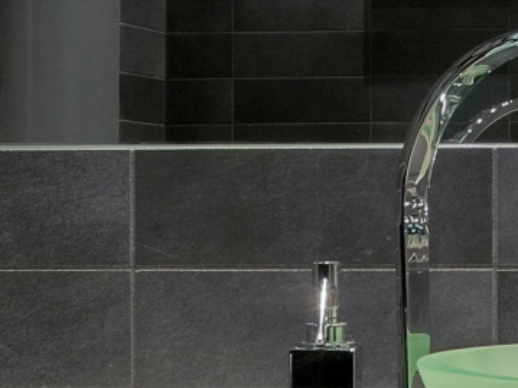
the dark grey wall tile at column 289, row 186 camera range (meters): 1.38
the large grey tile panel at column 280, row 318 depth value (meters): 1.38
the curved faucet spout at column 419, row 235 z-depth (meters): 1.25
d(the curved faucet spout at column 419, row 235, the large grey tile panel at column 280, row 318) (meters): 0.18
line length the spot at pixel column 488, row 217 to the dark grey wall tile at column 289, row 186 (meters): 0.16
